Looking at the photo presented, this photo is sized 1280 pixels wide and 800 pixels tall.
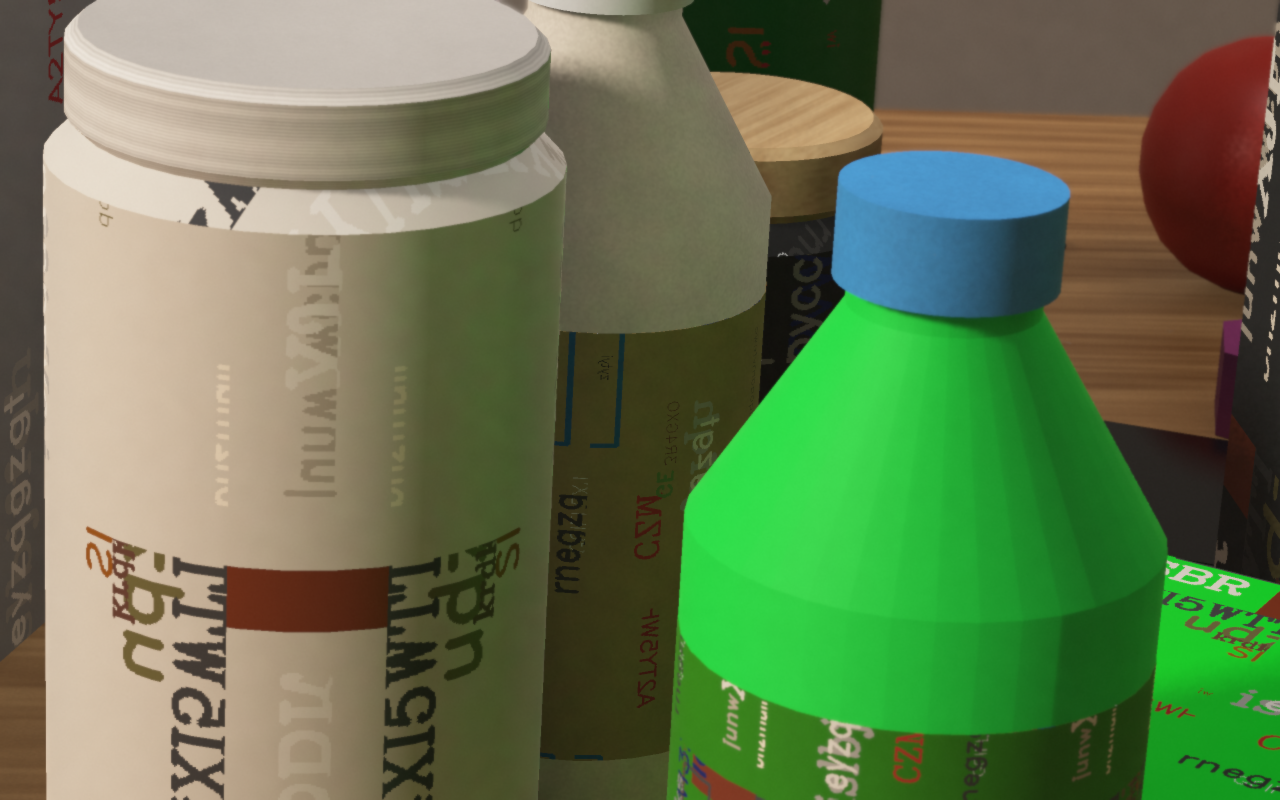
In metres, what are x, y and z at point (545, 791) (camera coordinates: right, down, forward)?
(-0.016, 0.068, 0.636)

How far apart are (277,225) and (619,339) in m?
0.099

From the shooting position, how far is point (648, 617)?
24.70 inches

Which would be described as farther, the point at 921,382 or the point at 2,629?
the point at 2,629

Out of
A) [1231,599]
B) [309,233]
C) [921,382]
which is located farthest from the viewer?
[1231,599]

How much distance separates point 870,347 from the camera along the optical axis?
473 millimetres

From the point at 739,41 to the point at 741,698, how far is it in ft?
1.105

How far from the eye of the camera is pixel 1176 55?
13.874 ft

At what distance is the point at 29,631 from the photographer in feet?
2.311

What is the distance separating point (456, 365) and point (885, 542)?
0.095 metres

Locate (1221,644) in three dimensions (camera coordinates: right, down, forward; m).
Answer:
(0.093, 0.039, 0.589)

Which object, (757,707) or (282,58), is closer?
(757,707)

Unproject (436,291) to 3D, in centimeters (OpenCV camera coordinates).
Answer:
(-2.9, -1.6, 53.1)

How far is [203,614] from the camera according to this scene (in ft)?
1.783

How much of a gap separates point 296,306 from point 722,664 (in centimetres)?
8.8

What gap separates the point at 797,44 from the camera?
798 mm

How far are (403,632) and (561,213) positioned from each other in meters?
0.067

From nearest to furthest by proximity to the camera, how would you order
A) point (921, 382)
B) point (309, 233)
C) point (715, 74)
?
1. point (921, 382)
2. point (309, 233)
3. point (715, 74)

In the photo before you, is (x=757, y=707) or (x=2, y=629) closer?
(x=757, y=707)

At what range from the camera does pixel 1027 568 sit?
0.466 meters

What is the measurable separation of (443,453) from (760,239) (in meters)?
0.100

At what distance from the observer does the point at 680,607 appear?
0.495m

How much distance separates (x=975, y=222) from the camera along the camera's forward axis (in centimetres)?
46.3
